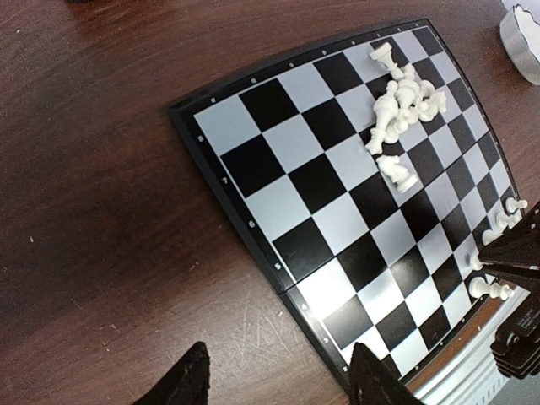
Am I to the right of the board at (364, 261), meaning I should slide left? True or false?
false
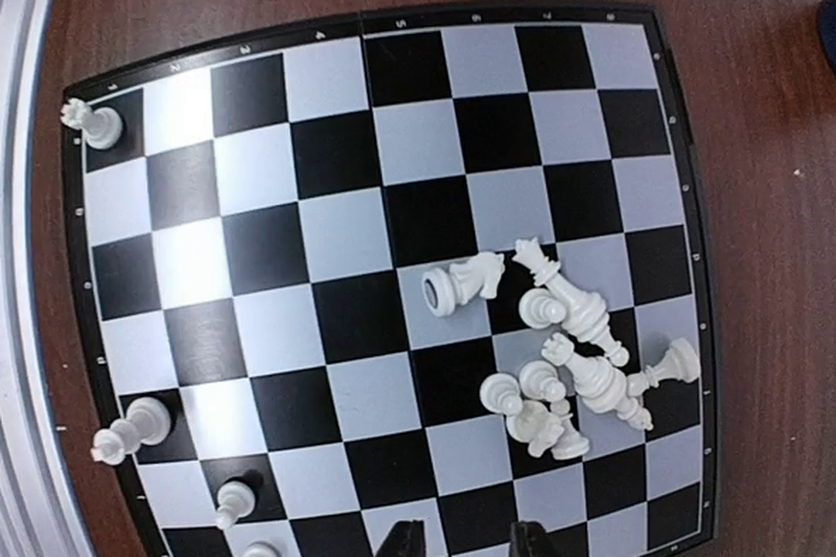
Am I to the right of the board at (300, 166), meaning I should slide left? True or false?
true
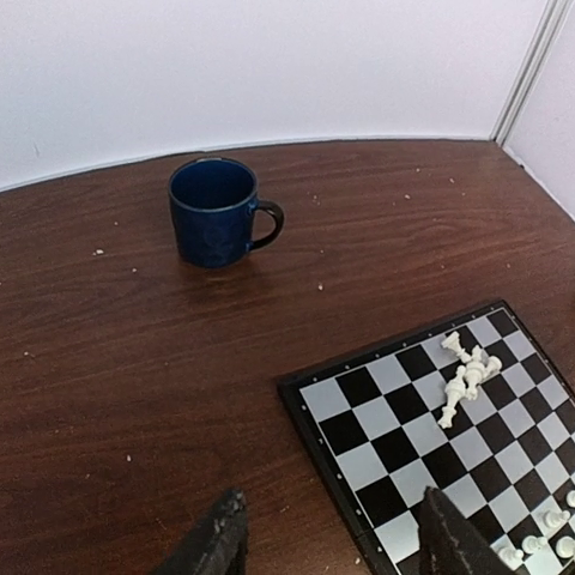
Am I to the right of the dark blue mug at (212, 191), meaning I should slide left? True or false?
true
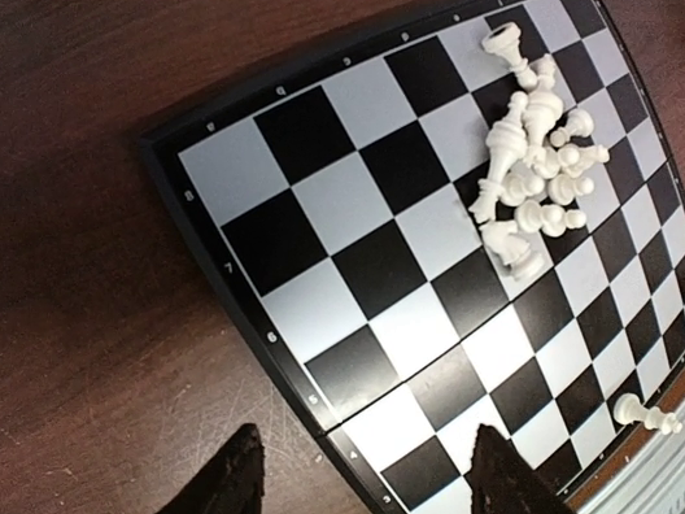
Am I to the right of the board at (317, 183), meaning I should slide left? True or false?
true
